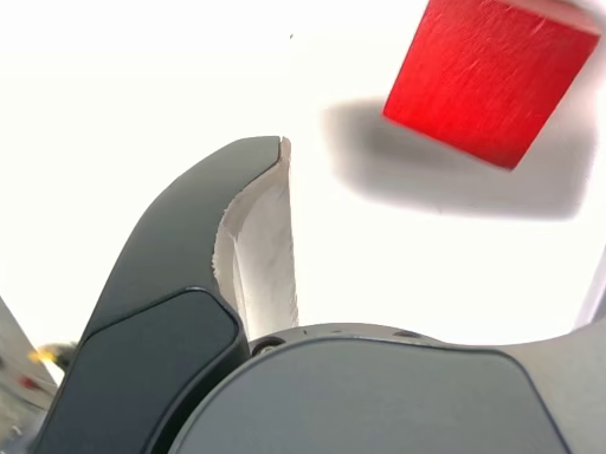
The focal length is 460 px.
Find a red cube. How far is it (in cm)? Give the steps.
Pixel: (491, 66)
Edges: (415, 34), (562, 97)
Size in the image = √((562 − 415)² + (97 − 34)²) = 160 px
Physical size ≈ 4.2 cm
Distance from the camera = focal length × physical size / size in the image = 460 × 4.2 / 160 = 12.1 cm
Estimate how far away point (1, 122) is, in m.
0.278
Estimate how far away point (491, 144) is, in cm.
13.3
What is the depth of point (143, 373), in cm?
6.3
